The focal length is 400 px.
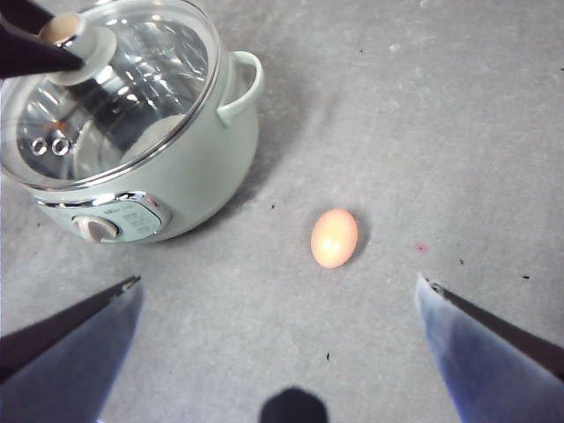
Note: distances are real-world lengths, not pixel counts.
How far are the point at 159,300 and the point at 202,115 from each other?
198 millimetres

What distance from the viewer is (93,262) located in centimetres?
45.1

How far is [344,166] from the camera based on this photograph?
43.7 centimetres

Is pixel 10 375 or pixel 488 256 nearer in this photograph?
pixel 10 375

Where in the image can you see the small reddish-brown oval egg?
(334, 239)

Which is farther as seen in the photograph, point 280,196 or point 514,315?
point 280,196

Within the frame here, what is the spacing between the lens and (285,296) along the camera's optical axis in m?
0.386

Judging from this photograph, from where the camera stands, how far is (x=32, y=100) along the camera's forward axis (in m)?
0.412

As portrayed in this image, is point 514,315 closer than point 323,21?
Yes

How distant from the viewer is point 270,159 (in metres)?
0.462

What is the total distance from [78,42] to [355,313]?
1.094 ft

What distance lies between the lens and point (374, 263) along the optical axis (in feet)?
1.252

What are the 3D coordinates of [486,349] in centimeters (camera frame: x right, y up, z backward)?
(4.7, -3.3, -9.6)

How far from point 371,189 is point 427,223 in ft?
0.219

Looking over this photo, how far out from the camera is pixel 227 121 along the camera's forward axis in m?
0.363

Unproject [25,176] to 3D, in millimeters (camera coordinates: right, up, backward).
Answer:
(-233, 30, -352)

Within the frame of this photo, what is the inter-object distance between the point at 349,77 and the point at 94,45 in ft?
0.929

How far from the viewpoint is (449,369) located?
0.111m
